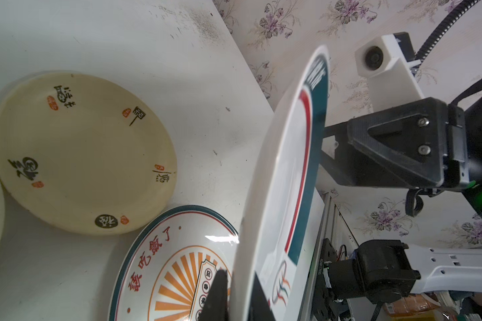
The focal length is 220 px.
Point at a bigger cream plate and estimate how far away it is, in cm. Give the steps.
Position in the image: (82, 151)
Edges: (43, 220), (123, 88)
Size in the image = √((123 − 43)² + (220 − 88)²) = 154 px
Real size ≈ 14.6 cm
Distance = focal length × real size ÷ size in the image = 220 × 14.6 ÷ 154 = 20.9 cm
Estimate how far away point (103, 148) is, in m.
0.222
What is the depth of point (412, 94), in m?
0.201
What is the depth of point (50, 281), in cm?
15.5
